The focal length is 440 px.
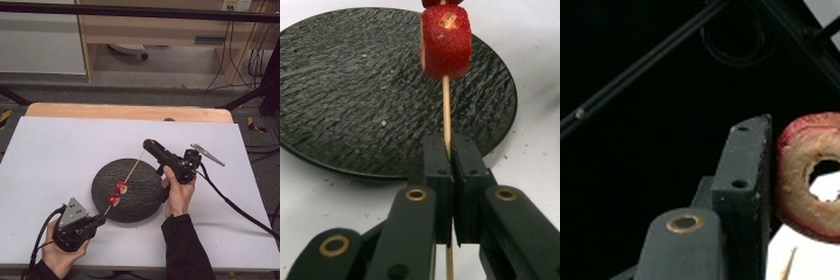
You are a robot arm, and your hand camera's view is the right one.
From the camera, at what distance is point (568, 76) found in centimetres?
138.8

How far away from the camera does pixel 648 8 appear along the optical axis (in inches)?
58.88

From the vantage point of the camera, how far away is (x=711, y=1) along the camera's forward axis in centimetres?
155.5

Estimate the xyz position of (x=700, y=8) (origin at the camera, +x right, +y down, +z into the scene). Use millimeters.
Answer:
(8, -465, 1563)

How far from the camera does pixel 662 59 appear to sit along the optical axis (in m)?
1.484

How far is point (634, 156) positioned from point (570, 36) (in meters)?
0.407

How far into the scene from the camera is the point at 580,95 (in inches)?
54.76

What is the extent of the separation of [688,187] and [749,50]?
54.0cm

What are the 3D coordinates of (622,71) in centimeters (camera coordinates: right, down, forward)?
(-23.1, -21.8, 144.0)

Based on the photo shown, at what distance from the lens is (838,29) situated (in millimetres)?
1335

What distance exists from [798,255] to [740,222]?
0.450m

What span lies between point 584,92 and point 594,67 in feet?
0.288

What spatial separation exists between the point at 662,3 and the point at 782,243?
1.154 m

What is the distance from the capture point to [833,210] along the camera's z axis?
81 mm

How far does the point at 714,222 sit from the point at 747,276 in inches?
0.53

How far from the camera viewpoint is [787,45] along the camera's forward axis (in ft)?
4.883

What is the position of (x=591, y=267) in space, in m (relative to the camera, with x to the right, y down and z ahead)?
(-0.297, 0.360, 1.340)

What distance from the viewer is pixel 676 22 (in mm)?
1523
